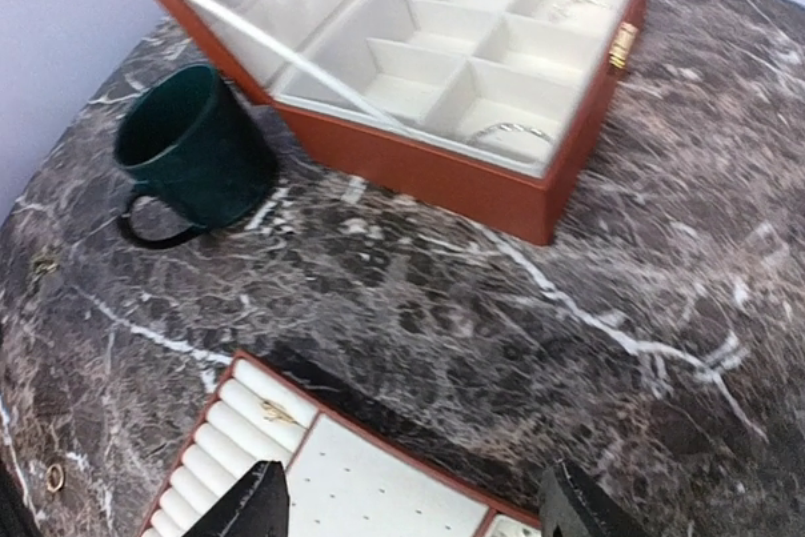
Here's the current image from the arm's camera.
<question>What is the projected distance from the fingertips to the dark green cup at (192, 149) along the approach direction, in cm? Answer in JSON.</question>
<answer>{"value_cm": 17.5}</answer>
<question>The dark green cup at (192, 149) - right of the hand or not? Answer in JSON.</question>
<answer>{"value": false}</answer>
